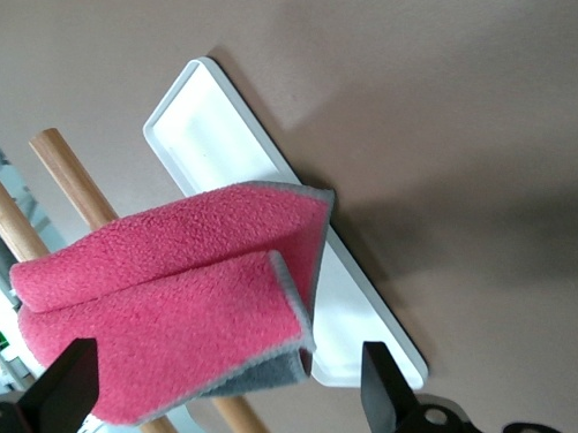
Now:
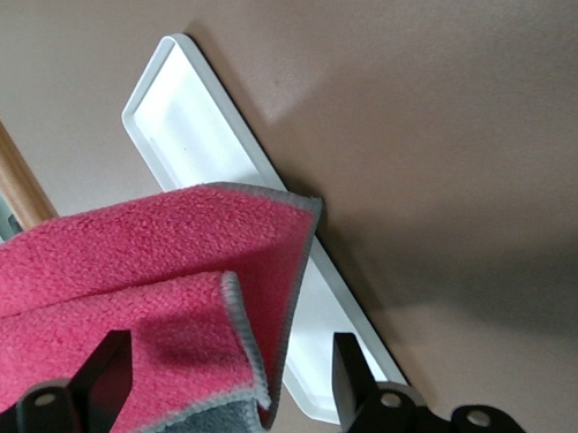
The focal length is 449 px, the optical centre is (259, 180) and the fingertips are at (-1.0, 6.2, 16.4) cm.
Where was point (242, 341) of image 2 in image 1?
[291, 302]
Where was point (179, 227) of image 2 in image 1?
[224, 219]
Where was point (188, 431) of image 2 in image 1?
[245, 382]
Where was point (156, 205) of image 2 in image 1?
[203, 202]
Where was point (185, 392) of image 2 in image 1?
[243, 349]
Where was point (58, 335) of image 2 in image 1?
[136, 312]
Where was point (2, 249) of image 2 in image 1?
[79, 245]
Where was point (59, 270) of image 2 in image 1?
[129, 259]
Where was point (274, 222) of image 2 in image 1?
[298, 211]
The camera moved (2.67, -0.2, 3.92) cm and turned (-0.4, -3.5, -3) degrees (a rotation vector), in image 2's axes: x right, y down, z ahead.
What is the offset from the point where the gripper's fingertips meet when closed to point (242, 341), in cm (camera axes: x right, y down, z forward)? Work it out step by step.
Same point in image 1: (291, 302)
Lens distortion: small
With the camera's turn undone = (291, 302) rotated by (0.4, 3.5, 3) degrees = (312, 302)
Parallax in x = 312 - 242 = 70 px
Pixels from centre = 312 - 259 = 53 px
Depth = (focal length * move right - pixels from centre * move ahead) / parallax = (449 * 2.67 - 53 * 3.92) / 70 = (1198.83 - 207.76) / 70 = 991.07 / 70 = 14.2 cm
Right of the camera = (x - centre x) * depth / focal length = (242 - 259) * 14.2 / 449 = -0.5 cm
Down from the camera = (y - centre y) * depth / focal length = (341 - 180) * 14.2 / 449 = 5.1 cm
From the fingertips = (right, down, depth) - fingertips = (-0.5, 5.1, 14.2) - (-1.0, 6.2, 16.4) = (0.5, -1.1, -2.2) cm
Is that point where the fingertips would close? maybe
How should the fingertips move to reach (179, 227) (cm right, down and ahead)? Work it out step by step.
Same point in image 1: (224, 219)
Lens distortion: small
With the camera's turn undone = (224, 219) rotated by (0.4, 3.5, 3) degrees = (250, 215)
Parallax in x = 250 - 179 = 71 px
Pixels from centre = 250 - 259 = -9 px
Depth = (focal length * move right - pixels from centre * move ahead) / parallax = (449 * 2.67 - (-9) * 3.92) / 71 = (1198.83 - (-35.28)) / 71 = 1234.11 / 71 = 17.4 cm
Right of the camera = (x - centre x) * depth / focal length = (179 - 259) * 17.4 / 449 = -3.1 cm
Down from the camera = (y - centre y) * depth / focal length = (227 - 180) * 17.4 / 449 = 1.8 cm
From the fingertips = (right, down, depth) - fingertips = (-3.1, 1.8, 17.4) - (-1.0, 6.2, 16.4) = (-2.1, -4.4, 1.0) cm
Is that point where the fingertips would close? no
